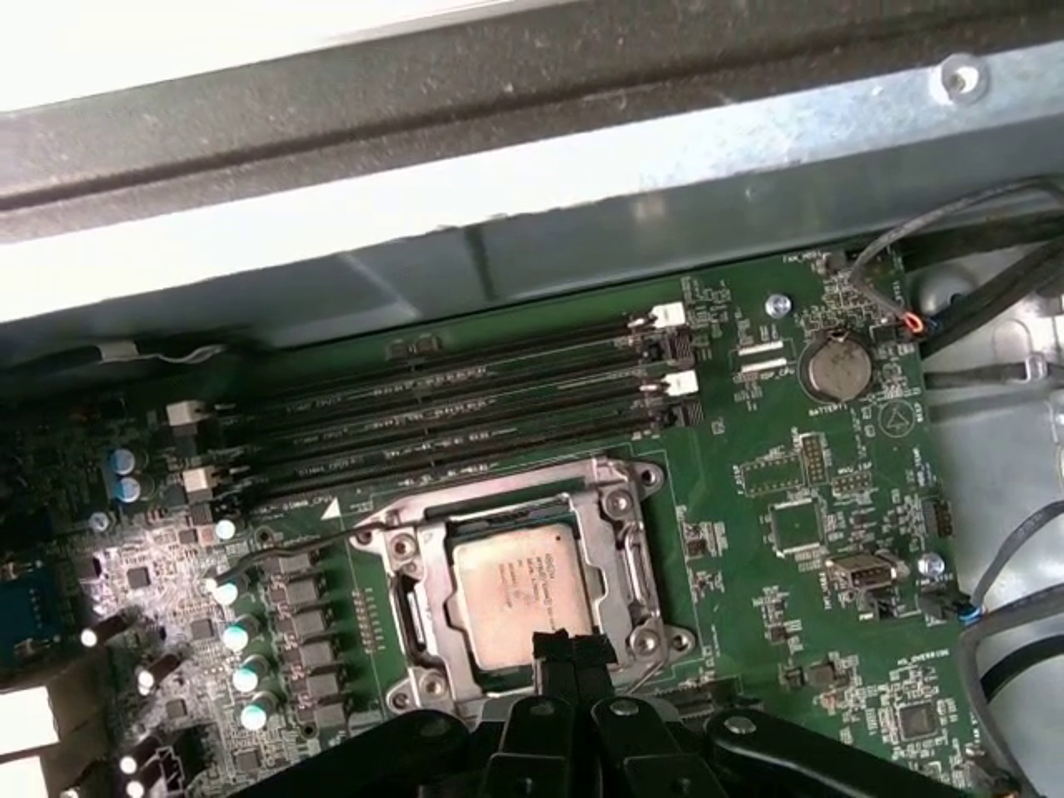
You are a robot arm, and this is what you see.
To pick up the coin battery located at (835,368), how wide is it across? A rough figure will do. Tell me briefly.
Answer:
I'd put it at 2 centimeters.
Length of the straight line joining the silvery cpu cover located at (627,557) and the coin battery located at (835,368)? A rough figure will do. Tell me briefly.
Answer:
It comes to 9 centimeters.
